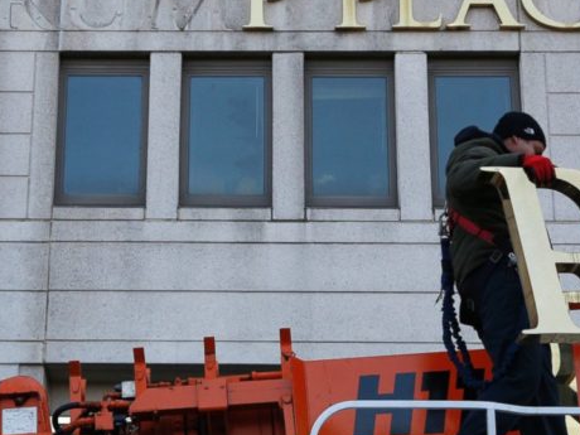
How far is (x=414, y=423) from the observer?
264 inches

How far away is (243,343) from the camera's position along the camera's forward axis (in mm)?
12303

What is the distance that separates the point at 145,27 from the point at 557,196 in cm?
396

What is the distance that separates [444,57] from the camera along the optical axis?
13.4m

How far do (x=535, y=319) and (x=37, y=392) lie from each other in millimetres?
2672

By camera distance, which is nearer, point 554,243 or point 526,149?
point 526,149

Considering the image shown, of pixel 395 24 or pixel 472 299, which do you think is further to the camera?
pixel 395 24

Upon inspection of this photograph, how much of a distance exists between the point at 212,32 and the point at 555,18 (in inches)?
121

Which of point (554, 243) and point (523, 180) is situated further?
point (554, 243)

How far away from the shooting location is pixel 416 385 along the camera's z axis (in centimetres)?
681

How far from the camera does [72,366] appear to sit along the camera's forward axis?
746cm

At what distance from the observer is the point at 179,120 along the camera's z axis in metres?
13.1

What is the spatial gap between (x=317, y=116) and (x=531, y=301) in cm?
728

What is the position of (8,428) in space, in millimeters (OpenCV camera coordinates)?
(-1415, 1059, 7331)

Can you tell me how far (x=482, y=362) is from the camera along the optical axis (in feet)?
22.5

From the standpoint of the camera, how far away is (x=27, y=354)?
1223 centimetres

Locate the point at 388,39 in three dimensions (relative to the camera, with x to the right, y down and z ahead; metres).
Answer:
(0.89, -1.60, 13.31)

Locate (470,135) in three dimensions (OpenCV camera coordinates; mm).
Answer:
(856, -388, 7024)

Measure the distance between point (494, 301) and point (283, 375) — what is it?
3.50 feet

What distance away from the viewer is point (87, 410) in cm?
719

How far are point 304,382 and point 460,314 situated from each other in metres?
0.81
